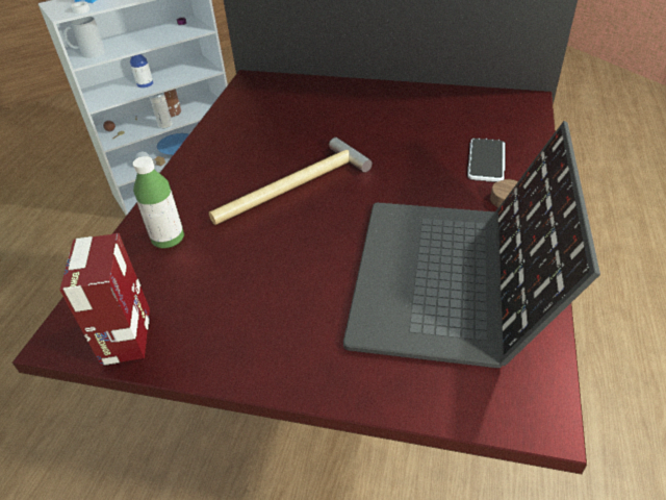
the phone seen at x=486, y=159 observed depth - 1154 mm
viewer distance to the hammer seen at x=293, y=180 - 1112 mm
the box seen at x=106, y=298 observed depth - 749 mm
pixel x=350, y=22 z-depth - 1371 mm
farther of the bottle seen at x=156, y=204 and pixel x=135, y=117 - pixel x=135, y=117
farther item, pixel x=272, y=331 vs pixel x=603, y=181 - pixel x=603, y=181
